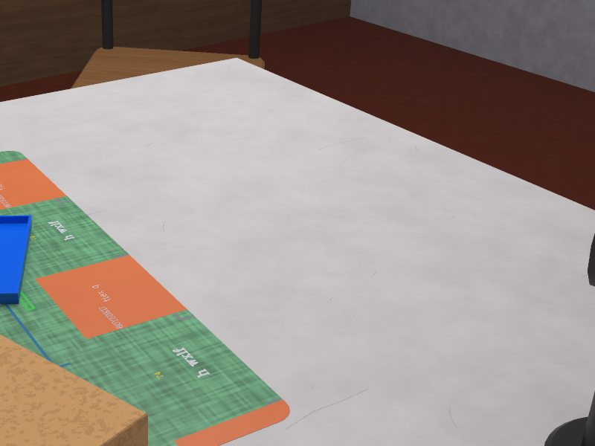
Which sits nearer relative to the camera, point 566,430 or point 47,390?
point 47,390

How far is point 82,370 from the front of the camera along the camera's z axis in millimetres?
718

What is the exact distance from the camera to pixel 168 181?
103.0 centimetres

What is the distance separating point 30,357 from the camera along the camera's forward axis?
1.983 feet

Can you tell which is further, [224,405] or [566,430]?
[224,405]

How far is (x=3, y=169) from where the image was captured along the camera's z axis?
3.379ft

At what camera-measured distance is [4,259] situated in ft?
2.797

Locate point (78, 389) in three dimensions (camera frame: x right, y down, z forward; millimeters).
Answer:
(-132, 100, 579)

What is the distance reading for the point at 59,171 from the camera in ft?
3.396

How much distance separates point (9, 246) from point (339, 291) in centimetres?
30.3

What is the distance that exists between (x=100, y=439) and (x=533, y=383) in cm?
35.7

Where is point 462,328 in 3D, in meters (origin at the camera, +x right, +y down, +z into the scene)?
(0.139, 0.089, 0.807)

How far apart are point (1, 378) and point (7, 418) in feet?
0.131

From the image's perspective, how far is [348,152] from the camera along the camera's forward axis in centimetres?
113.7

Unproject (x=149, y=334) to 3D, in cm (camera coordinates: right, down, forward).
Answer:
(-11.9, 8.9, 76.7)

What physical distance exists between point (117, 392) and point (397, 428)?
0.204 metres

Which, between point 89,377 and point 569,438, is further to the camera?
point 89,377

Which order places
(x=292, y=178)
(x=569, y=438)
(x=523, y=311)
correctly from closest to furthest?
(x=569, y=438) → (x=523, y=311) → (x=292, y=178)

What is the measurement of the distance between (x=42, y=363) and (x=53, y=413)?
0.051 metres

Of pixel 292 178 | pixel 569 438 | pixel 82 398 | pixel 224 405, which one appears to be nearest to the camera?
pixel 82 398

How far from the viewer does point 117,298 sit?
812mm

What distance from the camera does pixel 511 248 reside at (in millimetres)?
943

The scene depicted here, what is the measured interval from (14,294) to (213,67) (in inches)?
26.68
